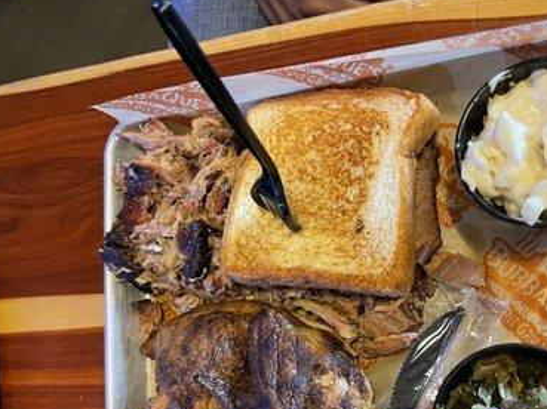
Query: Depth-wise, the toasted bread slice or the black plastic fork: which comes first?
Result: black plastic fork
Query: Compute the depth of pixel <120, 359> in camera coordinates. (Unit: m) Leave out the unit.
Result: 0.641
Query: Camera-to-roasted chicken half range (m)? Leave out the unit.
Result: 0.567
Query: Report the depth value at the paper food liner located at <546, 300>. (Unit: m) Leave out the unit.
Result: 0.592
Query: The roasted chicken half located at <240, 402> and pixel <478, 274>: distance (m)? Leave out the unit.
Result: 0.148
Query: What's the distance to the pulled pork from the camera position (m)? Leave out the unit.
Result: 0.612
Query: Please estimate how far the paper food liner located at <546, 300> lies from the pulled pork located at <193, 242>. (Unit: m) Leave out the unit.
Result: 0.197
